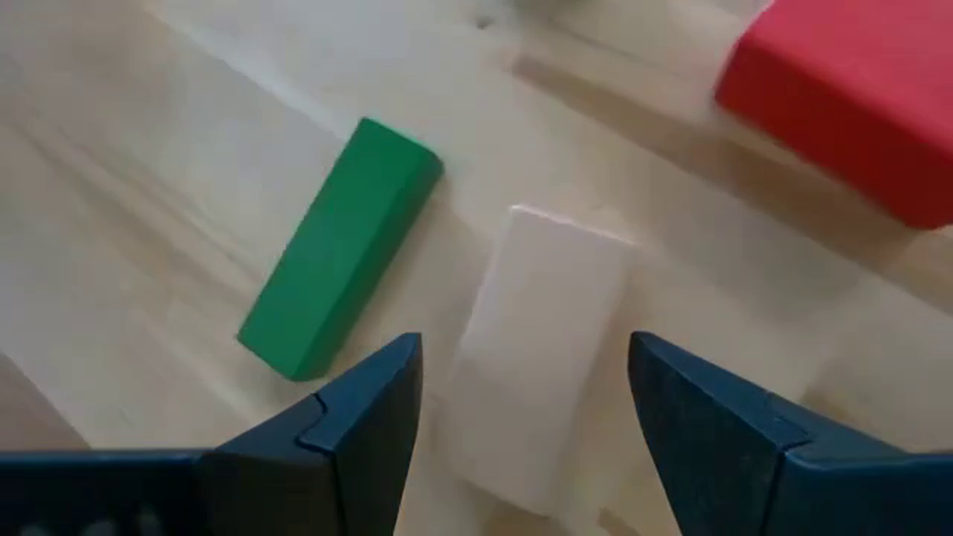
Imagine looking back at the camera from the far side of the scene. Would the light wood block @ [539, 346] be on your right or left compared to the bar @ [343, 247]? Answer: Left.
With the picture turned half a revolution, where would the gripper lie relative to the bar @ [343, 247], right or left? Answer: Left.
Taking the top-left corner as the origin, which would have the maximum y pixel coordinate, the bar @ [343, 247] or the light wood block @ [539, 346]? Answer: The light wood block.
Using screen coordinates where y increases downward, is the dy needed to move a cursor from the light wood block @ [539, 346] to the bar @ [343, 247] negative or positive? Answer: Negative.
